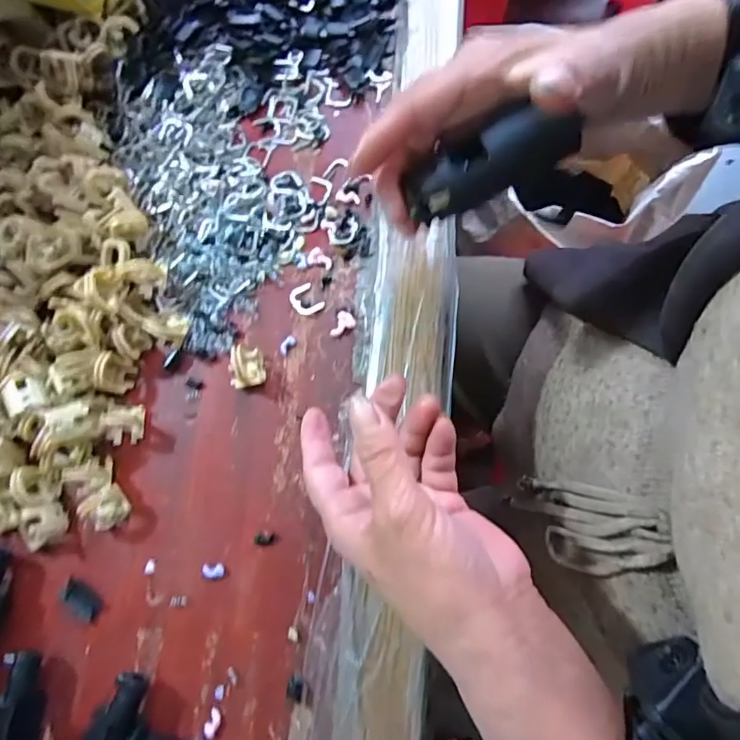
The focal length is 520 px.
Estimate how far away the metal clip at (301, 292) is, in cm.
32.6
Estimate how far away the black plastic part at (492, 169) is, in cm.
22.9
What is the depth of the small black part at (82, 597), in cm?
29.2
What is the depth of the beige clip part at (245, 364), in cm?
31.2
